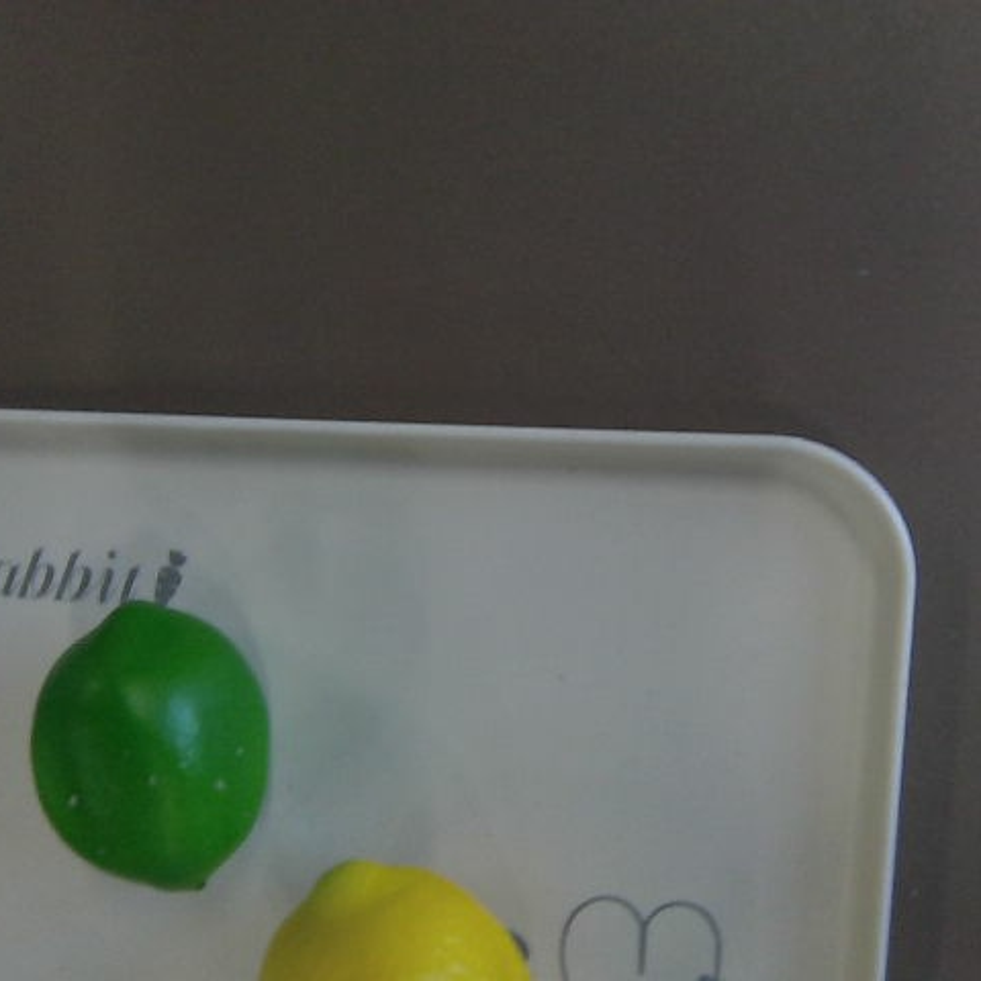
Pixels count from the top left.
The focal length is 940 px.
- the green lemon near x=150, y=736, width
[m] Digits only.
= 0.056
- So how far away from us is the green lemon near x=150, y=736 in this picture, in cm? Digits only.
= 21.9
